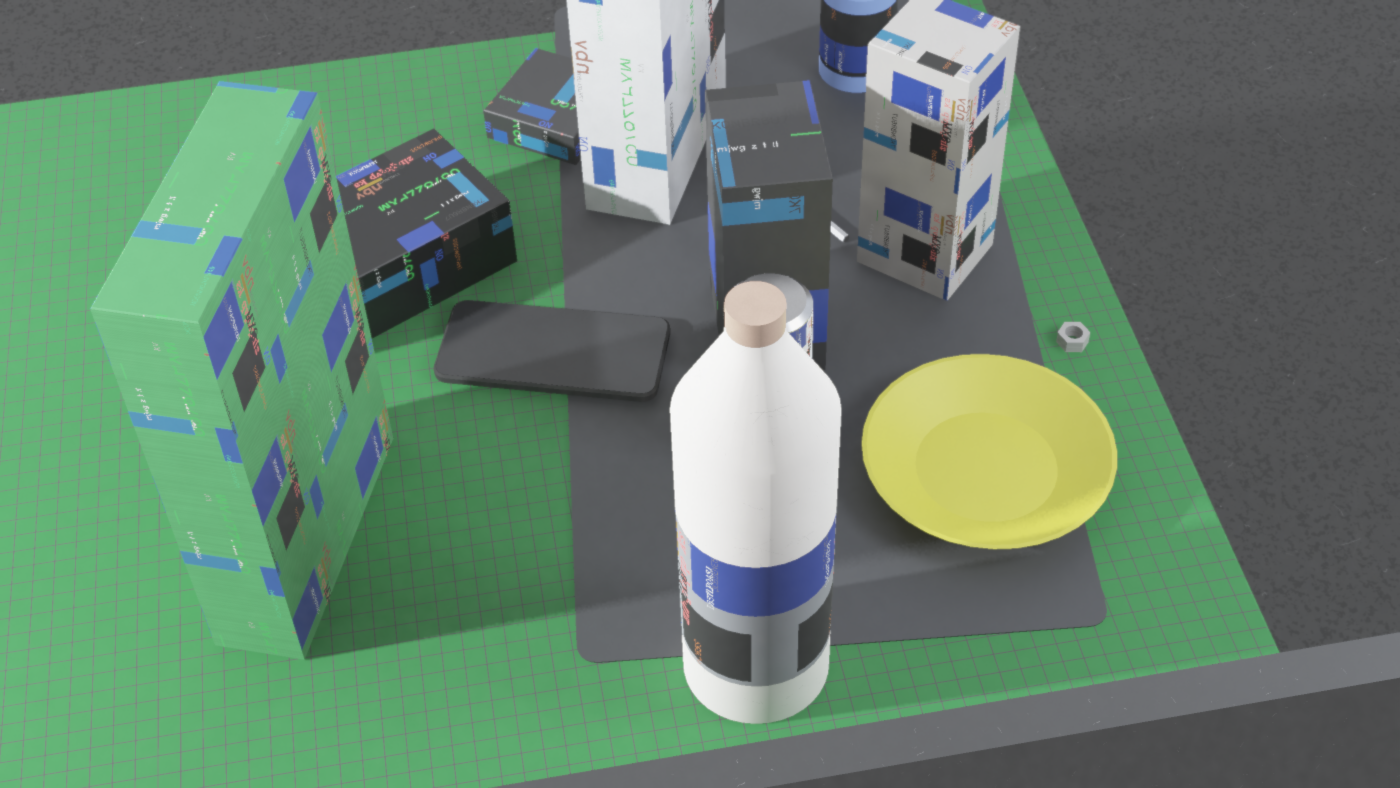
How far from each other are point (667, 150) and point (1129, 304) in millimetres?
990

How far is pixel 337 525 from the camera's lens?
1.21 meters

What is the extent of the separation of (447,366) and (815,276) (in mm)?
264

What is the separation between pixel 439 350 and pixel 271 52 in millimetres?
1348

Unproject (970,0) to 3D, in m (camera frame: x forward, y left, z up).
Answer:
(1.601, -0.224, 0.325)

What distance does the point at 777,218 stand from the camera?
47.93 inches

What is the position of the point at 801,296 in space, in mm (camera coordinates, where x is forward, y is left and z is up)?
(1190, -62, 60)

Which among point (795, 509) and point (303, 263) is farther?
point (303, 263)

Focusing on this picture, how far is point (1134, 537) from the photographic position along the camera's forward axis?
1231 millimetres

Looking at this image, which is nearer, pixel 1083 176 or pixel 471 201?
pixel 471 201

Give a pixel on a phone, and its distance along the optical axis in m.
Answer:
(553, 350), 1.337 m

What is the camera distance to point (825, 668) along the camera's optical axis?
1.15 metres

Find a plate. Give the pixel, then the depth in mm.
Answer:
(989,451), 1274 mm

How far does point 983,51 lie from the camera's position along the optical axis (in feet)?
4.08

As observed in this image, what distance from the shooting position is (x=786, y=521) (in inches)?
39.50

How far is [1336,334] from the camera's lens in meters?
2.18

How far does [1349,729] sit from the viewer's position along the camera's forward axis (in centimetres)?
78.0

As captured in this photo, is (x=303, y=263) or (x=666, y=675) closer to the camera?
(x=303, y=263)

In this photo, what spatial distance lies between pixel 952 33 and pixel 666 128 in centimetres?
22.1
